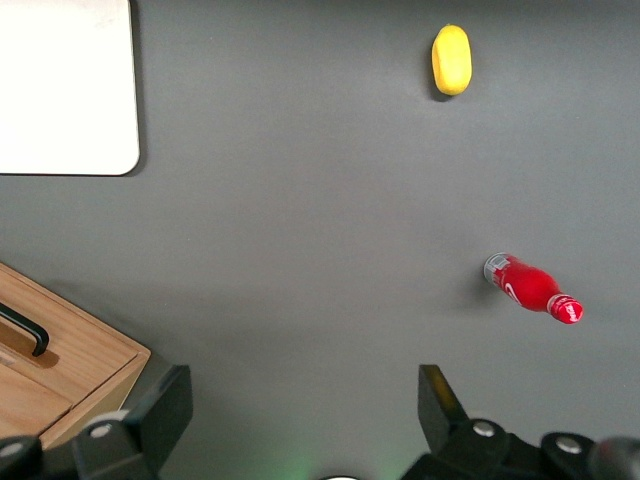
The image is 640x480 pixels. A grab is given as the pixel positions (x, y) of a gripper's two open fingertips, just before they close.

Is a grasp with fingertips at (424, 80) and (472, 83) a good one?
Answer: Yes

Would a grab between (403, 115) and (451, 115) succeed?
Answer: No

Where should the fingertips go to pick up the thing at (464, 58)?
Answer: [[423, 65], [472, 61]]

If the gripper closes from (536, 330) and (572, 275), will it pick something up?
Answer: Yes

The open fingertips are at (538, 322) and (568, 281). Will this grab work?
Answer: Yes

